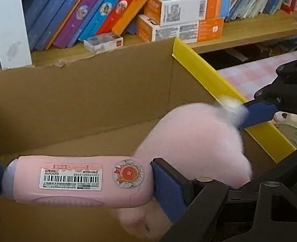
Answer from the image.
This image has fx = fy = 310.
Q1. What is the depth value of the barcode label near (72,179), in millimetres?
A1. The camera is 137 mm from the barcode label near (72,179).

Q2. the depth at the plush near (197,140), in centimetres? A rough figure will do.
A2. Looks like 19 cm.

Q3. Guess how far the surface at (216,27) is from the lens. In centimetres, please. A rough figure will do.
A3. Its depth is about 51 cm.

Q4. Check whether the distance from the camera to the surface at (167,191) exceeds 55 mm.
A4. yes

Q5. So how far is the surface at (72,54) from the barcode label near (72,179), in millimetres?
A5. The distance is about 352 mm.

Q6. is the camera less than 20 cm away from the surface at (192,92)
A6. no

